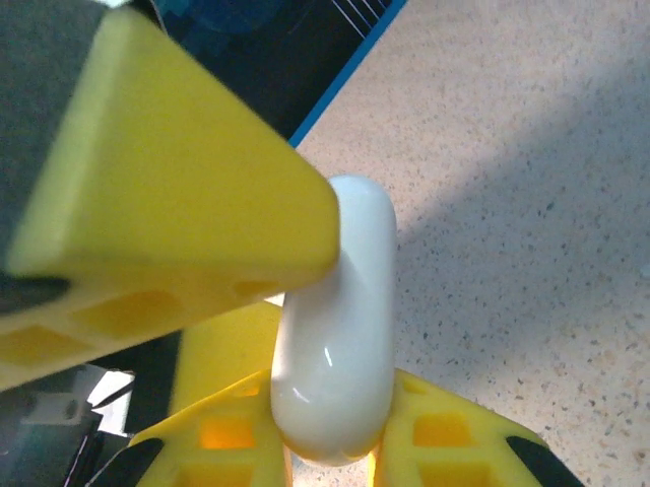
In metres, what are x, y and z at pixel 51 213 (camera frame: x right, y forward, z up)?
(-0.025, 0.036, 0.003)

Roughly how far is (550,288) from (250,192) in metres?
0.199

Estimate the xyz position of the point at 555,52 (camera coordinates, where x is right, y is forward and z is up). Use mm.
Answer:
(169, 291, 145)

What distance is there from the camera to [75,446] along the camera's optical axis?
320 millimetres

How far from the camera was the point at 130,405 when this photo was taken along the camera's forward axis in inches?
4.74

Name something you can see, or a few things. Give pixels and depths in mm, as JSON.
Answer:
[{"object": "white charging case", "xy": [340, 336], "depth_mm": 65}]

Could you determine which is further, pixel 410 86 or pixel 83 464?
pixel 410 86

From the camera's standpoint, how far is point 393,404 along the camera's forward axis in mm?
74

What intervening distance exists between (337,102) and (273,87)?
0.119 m

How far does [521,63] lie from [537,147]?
0.099 metres

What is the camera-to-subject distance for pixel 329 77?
628mm

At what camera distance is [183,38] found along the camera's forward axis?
1.738 feet

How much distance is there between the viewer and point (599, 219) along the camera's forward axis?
0.205 metres

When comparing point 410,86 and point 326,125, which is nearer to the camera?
point 410,86

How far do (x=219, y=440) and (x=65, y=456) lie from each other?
1.113 feet

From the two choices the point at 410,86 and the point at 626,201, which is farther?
the point at 410,86

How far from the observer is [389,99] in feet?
1.442

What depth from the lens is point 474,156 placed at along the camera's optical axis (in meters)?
0.296
